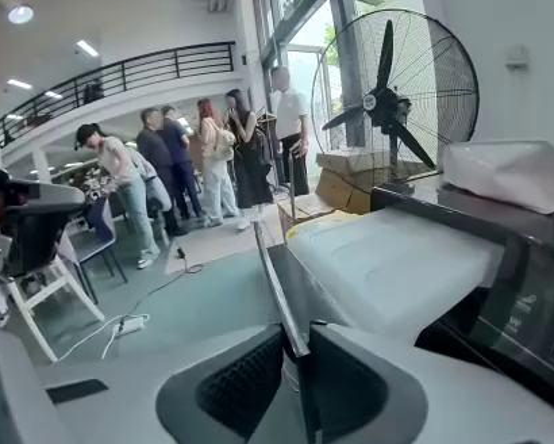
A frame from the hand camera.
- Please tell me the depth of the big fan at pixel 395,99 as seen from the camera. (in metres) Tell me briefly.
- Roughly 0.66 metres.
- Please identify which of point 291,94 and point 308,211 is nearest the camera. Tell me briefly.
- Should be point 308,211.
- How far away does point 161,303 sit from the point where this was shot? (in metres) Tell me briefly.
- Roughly 1.43 metres.
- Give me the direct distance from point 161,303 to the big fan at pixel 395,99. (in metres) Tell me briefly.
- Close to 1.93 metres.
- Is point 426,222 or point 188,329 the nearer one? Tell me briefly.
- Closer: point 426,222
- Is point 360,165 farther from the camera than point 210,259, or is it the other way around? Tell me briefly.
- Point 210,259, I'd say.
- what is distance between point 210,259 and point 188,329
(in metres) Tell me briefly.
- Estimated: 0.86 metres.
